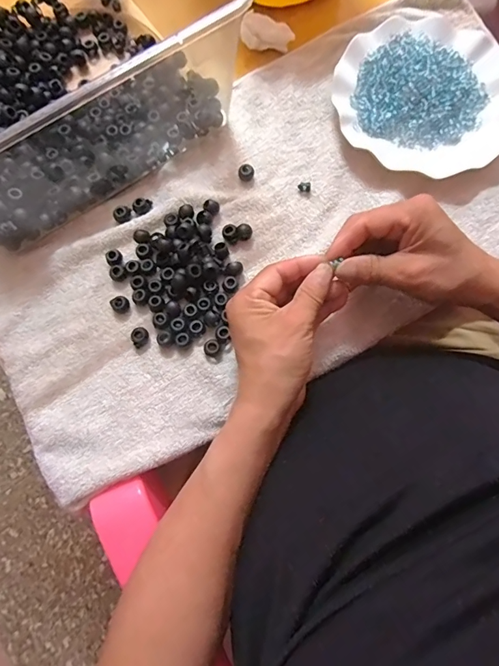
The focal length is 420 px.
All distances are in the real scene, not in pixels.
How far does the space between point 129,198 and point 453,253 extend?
29.8cm

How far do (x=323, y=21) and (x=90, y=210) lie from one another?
1.243ft

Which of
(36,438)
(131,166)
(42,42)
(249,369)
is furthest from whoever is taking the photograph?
(42,42)

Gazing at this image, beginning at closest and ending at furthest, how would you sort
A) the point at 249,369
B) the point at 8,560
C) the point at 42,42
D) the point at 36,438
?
the point at 249,369
the point at 36,438
the point at 42,42
the point at 8,560

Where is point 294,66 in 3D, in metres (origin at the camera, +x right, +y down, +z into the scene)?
(0.048, -0.287, 0.456)

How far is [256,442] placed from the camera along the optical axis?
30.3 centimetres

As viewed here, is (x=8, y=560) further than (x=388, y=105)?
Yes

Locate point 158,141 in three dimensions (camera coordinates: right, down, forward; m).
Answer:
(-0.089, -0.187, 0.412)

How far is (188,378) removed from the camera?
37.7 cm

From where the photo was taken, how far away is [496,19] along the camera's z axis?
1187 mm

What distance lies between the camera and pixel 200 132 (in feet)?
1.362

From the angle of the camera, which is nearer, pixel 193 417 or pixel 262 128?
pixel 193 417

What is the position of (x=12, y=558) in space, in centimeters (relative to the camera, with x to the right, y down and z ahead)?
(-44.9, 42.5, 79.8)

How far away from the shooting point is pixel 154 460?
1.176ft

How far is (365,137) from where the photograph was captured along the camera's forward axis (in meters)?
0.423

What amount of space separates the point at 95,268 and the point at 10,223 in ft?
0.257

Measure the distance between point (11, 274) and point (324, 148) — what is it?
1.085ft

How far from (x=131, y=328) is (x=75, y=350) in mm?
55

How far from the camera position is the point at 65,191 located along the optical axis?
0.381 m

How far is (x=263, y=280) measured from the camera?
33.3cm

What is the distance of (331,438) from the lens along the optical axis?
36.3 cm

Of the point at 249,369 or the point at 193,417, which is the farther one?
the point at 193,417

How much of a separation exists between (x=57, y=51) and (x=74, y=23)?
0.041m
